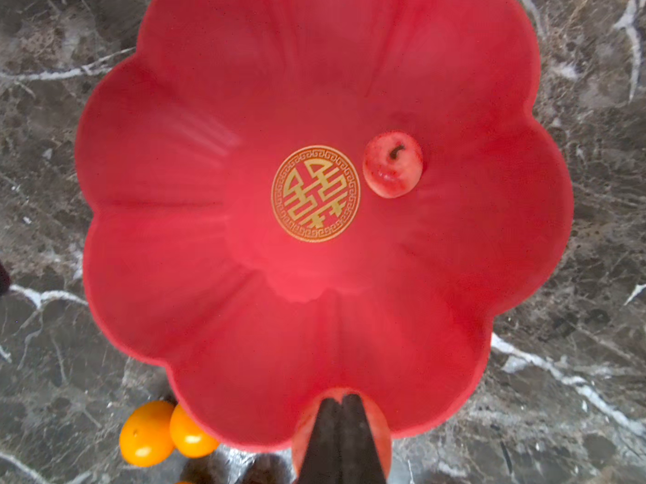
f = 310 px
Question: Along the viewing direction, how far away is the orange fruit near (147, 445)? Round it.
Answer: It's roughly 0.18 metres from the lens.

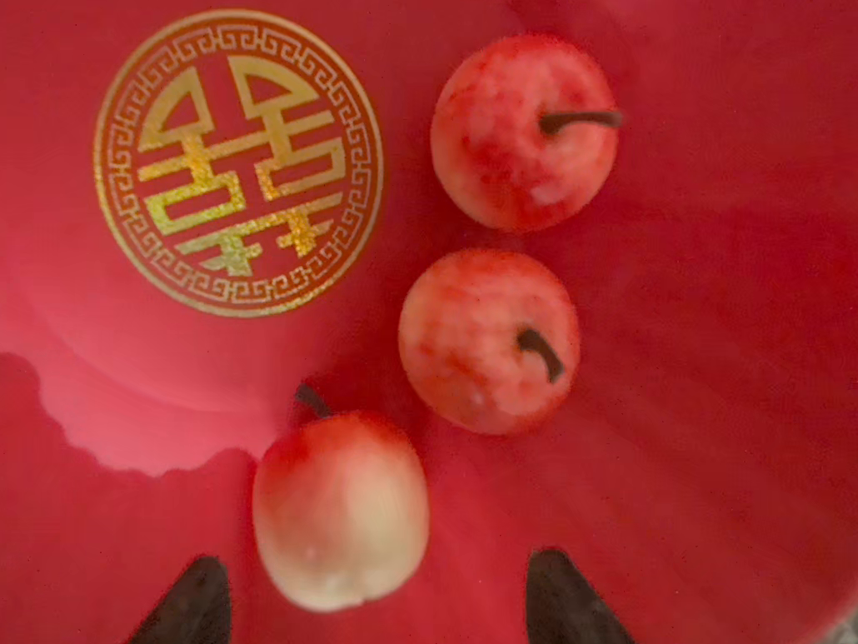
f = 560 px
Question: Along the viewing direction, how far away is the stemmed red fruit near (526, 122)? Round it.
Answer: It's roughly 0.10 metres from the lens.

